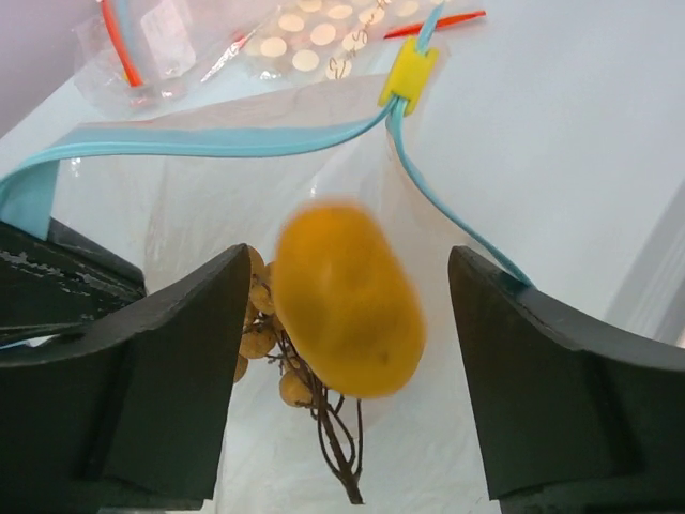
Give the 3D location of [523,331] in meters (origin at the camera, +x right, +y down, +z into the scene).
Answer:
(0.035, 0.014, 0.082)

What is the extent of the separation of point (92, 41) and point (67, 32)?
0.031 metres

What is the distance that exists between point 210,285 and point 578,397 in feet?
0.287

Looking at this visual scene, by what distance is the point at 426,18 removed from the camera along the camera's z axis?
1.694ft

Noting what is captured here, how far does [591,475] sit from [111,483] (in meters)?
0.080

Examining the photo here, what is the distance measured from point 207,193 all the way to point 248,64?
0.684 ft

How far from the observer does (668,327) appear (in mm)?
291

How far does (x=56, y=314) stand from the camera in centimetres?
10.0

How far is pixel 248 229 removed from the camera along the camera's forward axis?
42.0 cm

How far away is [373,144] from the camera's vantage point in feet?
1.453

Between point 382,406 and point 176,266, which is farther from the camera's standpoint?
point 176,266

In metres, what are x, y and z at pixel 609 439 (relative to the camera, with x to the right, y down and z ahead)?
(0.036, 0.025, 0.057)

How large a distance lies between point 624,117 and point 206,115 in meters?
0.456

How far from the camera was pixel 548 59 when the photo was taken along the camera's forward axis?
44.8cm

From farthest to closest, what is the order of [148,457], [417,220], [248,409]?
[417,220] > [248,409] > [148,457]

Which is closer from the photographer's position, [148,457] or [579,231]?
[148,457]

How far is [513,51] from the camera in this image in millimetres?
467

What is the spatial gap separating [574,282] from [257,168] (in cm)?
32.2

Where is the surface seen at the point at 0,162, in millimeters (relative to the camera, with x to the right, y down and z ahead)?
(-452, -126, 539)

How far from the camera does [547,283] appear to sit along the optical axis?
327 millimetres

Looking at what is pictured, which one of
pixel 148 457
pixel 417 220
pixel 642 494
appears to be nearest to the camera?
pixel 642 494

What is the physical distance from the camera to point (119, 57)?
60.0cm

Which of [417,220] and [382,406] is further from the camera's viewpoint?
[417,220]
